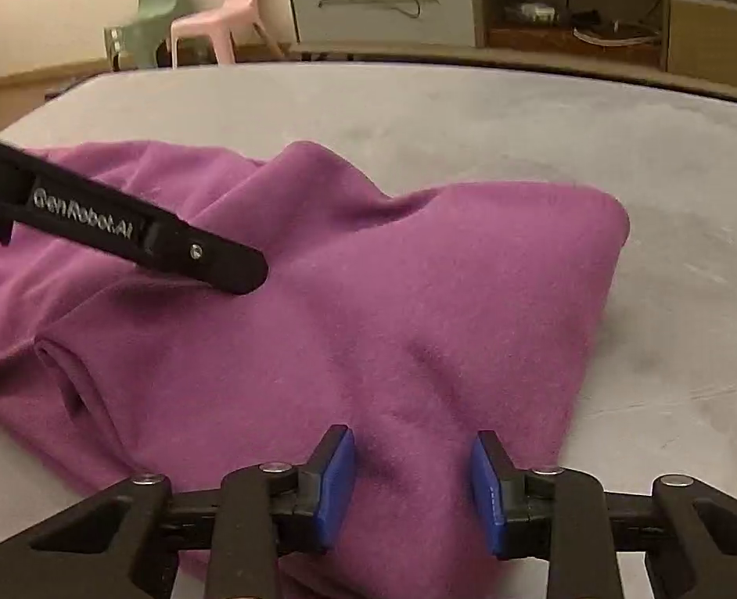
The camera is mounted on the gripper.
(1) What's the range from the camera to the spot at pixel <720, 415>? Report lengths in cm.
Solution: 22.5 cm
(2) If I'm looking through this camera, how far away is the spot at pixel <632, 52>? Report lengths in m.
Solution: 1.325 m
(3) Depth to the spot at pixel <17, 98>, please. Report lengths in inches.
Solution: 109.9 in
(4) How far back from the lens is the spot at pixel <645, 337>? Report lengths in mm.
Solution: 269 mm
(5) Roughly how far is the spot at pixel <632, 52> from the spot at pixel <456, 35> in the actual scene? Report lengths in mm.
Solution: 486 mm
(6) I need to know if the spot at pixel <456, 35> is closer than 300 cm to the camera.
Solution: yes
